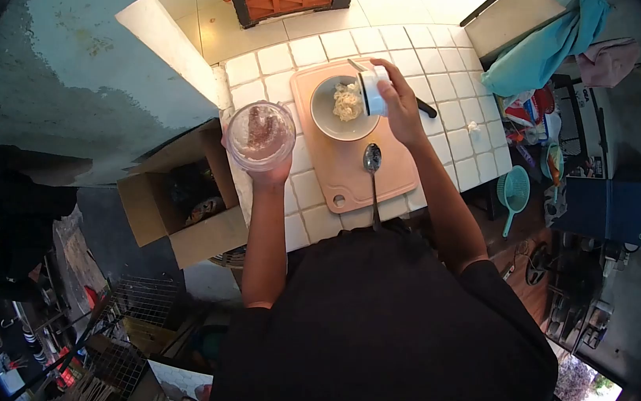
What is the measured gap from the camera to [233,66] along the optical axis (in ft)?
1.674

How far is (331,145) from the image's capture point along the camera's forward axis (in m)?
0.535

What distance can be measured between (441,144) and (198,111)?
624 millimetres

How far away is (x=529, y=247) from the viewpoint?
1.736 meters

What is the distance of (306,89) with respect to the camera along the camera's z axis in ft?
1.693

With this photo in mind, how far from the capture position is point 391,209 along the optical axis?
573 millimetres

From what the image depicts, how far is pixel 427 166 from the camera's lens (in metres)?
0.364

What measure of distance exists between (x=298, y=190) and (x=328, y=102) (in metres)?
0.208

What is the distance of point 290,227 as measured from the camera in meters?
0.551

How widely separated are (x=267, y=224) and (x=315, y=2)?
1623mm

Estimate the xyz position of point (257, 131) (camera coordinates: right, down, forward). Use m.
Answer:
(-0.108, -0.118, 0.396)

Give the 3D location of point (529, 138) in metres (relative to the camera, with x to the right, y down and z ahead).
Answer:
(0.800, -0.230, 0.644)

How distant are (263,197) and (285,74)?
1.043 ft

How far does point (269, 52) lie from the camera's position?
50.9cm

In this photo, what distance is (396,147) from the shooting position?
0.535 m

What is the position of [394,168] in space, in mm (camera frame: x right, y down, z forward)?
(172, -75, 542)

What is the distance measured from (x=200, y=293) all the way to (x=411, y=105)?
66.36 inches

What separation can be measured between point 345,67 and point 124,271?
79.38 inches
